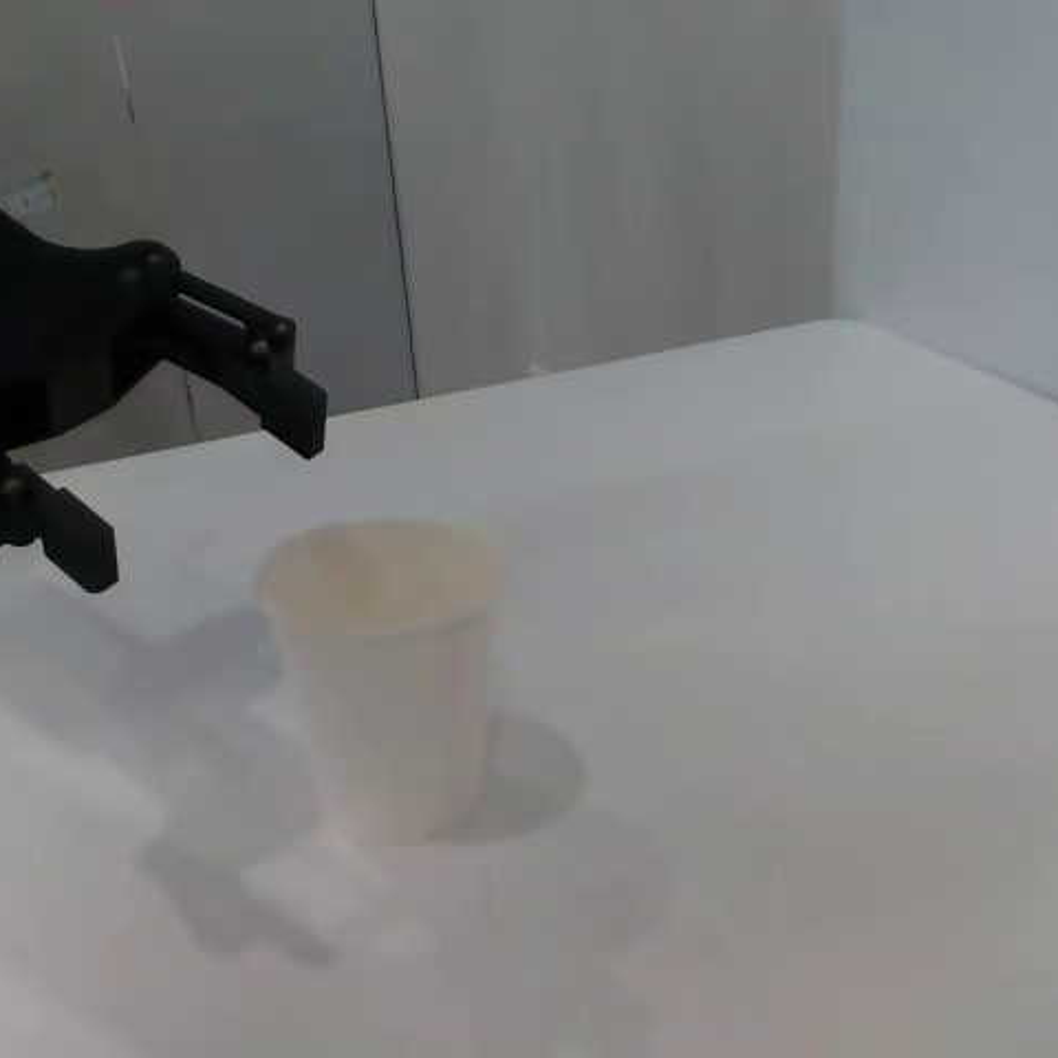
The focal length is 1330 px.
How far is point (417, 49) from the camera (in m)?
1.54
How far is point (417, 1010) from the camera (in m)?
0.36
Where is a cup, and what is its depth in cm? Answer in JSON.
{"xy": [386, 664], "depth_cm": 37.5}
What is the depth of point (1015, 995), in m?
0.35
